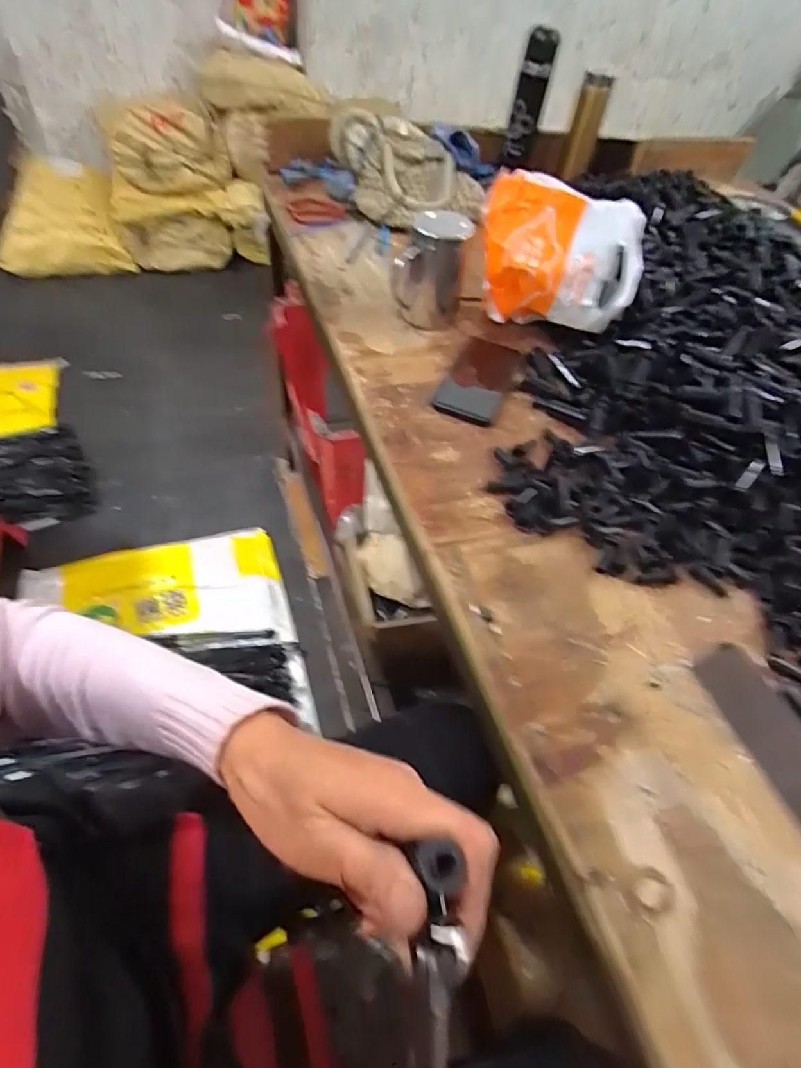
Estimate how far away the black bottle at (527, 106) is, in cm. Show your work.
Endpoints: (547, 26), (511, 169)
True span ≈ 27.3 cm
Span in pixels = √((547 − 511)² + (169 − 26)²) = 147 px
Focal length ≈ 510 px
Distance = focal length × true span ÷ span in pixels = 510 × 27.3 ÷ 147 = 94.7 cm
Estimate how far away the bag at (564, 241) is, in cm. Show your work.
Endpoints: (483, 250), (642, 250)
True span ≈ 20.1 cm
Span in pixels = 642 − 483 = 159 px
Distance = focal length × true span ÷ span in pixels = 510 × 20.1 ÷ 159 = 64.5 cm
